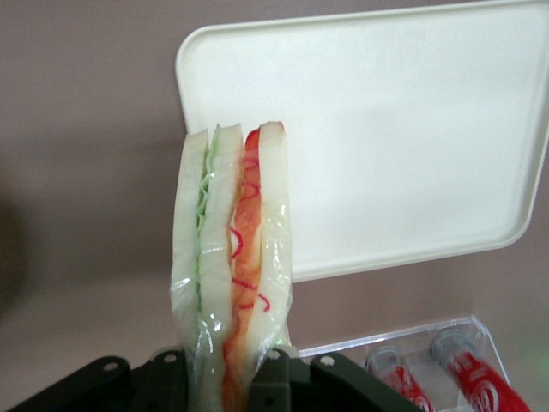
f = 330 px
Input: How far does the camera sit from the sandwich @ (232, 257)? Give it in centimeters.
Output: 12.1 cm
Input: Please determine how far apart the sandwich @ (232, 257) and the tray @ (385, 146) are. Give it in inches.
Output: 10.9 in
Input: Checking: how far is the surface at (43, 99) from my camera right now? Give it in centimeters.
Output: 29.1 cm
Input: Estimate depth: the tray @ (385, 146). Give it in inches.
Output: 13.7 in
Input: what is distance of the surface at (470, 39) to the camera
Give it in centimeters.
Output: 31.9 cm
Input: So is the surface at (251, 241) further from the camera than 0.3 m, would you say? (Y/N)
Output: N
